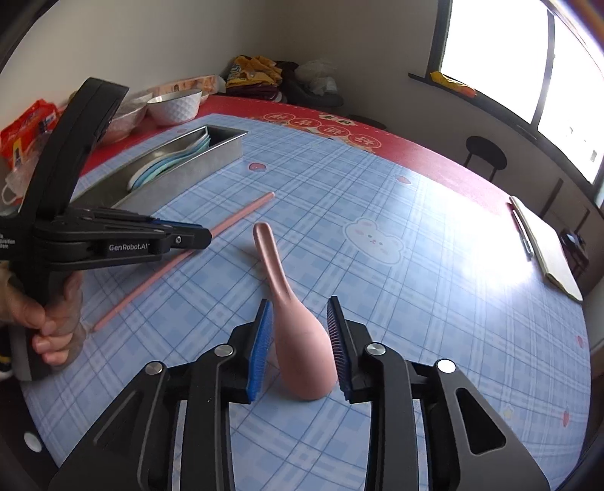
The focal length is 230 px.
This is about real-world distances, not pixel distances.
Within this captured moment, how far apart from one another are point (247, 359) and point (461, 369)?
174 mm

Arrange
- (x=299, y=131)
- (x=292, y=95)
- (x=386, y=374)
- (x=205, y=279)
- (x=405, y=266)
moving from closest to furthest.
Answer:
1. (x=386, y=374)
2. (x=205, y=279)
3. (x=405, y=266)
4. (x=299, y=131)
5. (x=292, y=95)

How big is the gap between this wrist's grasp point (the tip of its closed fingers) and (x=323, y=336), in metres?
0.02

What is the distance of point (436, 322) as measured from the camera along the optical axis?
168mm

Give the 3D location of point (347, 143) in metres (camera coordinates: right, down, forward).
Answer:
(0.095, -0.207, 0.410)

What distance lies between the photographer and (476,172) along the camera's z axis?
35.65 inches

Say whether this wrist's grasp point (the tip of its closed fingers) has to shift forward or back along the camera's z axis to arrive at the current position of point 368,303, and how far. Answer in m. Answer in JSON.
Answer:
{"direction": "forward", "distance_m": 0.049}

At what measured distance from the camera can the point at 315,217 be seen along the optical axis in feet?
0.80

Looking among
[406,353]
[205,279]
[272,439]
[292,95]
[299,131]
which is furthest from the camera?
[292,95]

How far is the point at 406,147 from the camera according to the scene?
1.483 feet

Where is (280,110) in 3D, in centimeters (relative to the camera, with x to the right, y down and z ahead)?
(-4.8, -37.9, 54.8)

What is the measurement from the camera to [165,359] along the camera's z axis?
0.425 ft

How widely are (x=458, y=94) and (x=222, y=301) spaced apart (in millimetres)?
1304

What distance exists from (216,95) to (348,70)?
73.9cm

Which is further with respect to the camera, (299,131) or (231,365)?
(299,131)

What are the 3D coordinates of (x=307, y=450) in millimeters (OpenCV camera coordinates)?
(6, 118, 101)

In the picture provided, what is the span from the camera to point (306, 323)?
14.0 centimetres

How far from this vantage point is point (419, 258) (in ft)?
0.71

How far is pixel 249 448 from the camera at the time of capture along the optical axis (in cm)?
9.9

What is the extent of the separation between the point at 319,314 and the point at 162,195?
0.21 meters

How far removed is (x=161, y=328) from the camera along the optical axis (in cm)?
14.5

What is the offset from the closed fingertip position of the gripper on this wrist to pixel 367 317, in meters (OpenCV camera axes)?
(0.052, 0.015, 0.039)

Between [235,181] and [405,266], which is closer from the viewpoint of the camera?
[405,266]

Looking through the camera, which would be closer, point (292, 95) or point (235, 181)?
point (235, 181)

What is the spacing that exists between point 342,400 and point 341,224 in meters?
0.17

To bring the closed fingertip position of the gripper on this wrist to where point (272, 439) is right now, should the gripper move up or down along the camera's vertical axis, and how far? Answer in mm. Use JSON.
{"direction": "down", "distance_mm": 75}

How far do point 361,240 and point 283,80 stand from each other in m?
1.04
